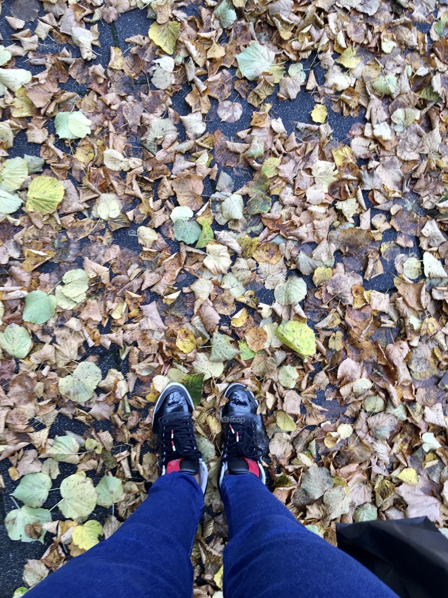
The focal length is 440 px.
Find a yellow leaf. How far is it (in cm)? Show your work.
Pixel: (297, 337)
Edge pixels: (280, 324), (315, 352)
Apparent size = √((315 − 280)² + (352 − 324)²) = 45 px
True size ≈ 10.1 cm
Depth = focal length × true size / apparent size = 440 × 10.1 / 45 = 98.8 cm
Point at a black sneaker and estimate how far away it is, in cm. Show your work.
Pixel: (177, 433)
Edge pixels: (166, 386), (204, 492)
Apparent size = √((204 − 166)² + (492 − 386)²) = 113 px
True size ≈ 24.2 cm
Depth = focal length × true size / apparent size = 440 × 24.2 / 113 = 94.2 cm
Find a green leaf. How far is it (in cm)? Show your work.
Pixel: (77, 496)
Edge pixels: (74, 518), (80, 472)
Apparent size = √((80 − 74)² + (518 − 472)²) = 46 px
True size ≈ 9.7 cm
Depth = focal length × true size / apparent size = 440 × 9.7 / 46 = 92.8 cm
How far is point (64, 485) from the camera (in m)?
0.928
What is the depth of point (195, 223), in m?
0.991
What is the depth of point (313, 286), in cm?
102.6
